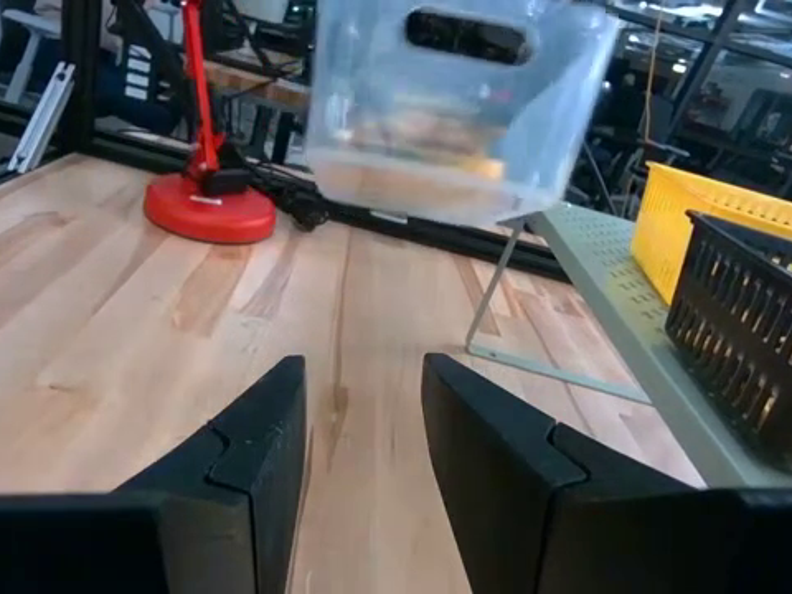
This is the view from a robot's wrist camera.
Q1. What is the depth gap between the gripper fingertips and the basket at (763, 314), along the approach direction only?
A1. 61 millimeters

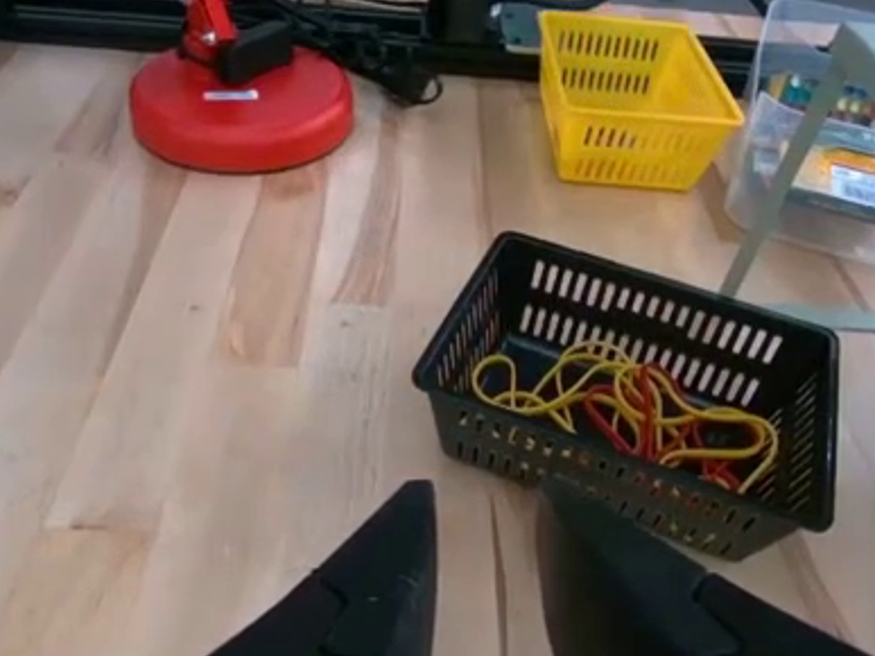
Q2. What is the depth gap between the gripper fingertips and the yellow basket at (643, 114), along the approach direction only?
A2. 381 millimeters

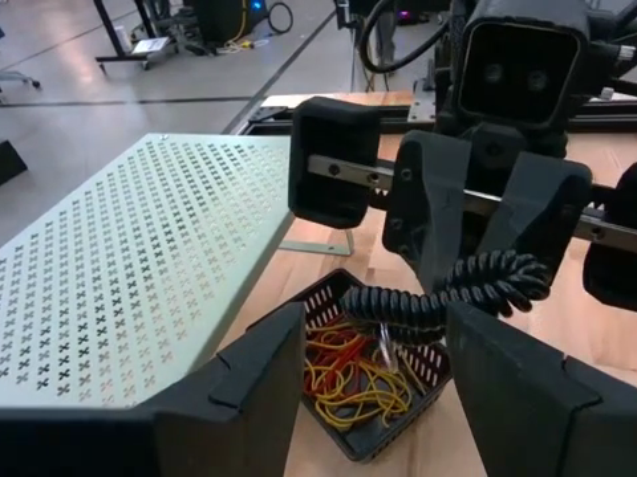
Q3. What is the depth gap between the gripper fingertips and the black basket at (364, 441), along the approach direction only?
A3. 175 millimeters

